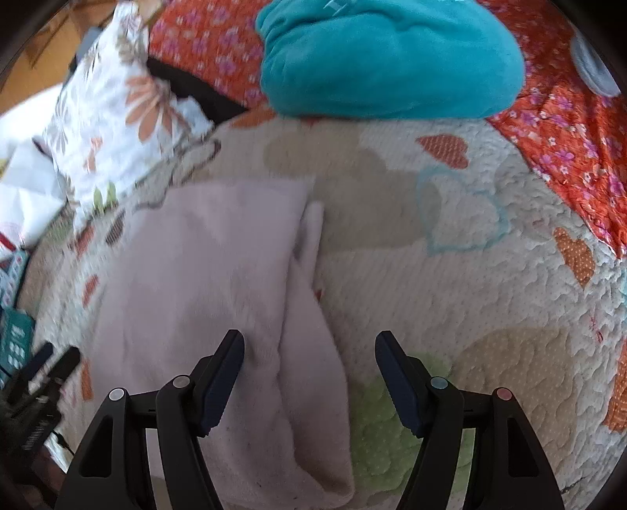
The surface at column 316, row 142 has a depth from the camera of 240 millimeters.
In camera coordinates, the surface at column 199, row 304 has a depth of 133 millimeters.
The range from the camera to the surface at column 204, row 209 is 187 millimeters.
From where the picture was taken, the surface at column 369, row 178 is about 201 millimeters away.
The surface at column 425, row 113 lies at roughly 203 millimeters from the camera.
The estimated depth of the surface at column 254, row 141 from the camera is 278 millimeters.
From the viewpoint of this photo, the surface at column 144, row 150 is 316 millimeters away.
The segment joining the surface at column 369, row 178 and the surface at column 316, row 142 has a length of 85 millimeters.
